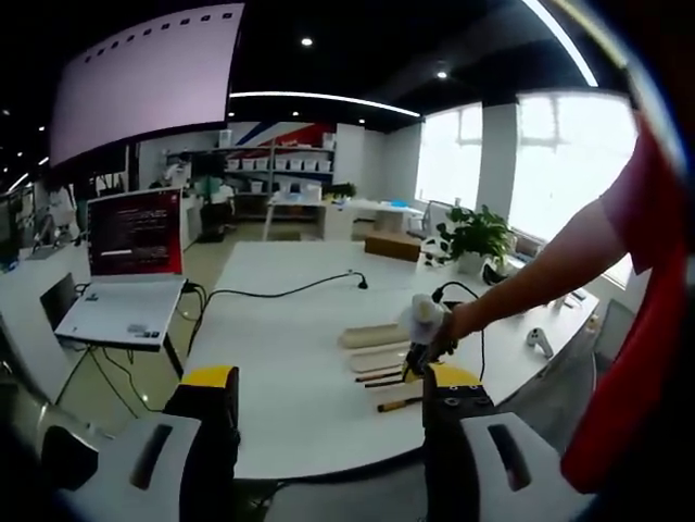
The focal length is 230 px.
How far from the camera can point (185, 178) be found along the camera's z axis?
12.100 ft

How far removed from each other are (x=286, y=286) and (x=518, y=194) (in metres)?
2.985

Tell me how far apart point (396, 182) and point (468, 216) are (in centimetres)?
466.4

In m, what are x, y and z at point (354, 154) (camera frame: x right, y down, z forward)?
(0.358, -2.858, 5.523)

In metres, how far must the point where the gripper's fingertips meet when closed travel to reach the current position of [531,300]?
0.326

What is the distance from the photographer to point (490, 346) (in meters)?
0.540

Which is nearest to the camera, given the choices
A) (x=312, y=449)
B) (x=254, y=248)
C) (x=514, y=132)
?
(x=312, y=449)

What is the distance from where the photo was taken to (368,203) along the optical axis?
369.9 cm

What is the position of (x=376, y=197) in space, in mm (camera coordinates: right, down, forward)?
(968, -1836, 6058)

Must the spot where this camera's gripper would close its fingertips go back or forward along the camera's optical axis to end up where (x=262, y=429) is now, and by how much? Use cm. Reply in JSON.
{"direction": "forward", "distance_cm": 17.6}

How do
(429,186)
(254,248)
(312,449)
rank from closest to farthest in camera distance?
(312,449) → (254,248) → (429,186)

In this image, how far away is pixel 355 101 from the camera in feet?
11.785

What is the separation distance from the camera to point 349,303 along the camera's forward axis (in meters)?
0.728

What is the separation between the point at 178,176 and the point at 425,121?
17.565 feet

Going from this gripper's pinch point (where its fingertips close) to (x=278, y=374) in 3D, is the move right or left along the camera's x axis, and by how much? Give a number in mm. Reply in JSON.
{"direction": "left", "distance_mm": 127}

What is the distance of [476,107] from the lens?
2.635 metres

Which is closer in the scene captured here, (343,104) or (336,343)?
(336,343)

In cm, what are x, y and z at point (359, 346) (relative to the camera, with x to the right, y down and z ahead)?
(4.7, 19.9, 53.6)

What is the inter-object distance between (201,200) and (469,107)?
16.902 feet

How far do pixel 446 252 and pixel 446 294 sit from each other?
268 mm

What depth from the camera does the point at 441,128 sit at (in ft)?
11.791

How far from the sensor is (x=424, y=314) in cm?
31.1

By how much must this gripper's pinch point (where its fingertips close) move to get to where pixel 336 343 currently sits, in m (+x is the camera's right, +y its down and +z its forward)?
(-0.009, 0.143, 0.421)

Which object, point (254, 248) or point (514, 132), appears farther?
point (514, 132)

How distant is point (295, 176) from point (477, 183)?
4.048 m

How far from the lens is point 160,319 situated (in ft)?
1.167

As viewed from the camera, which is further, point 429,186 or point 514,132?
point 429,186
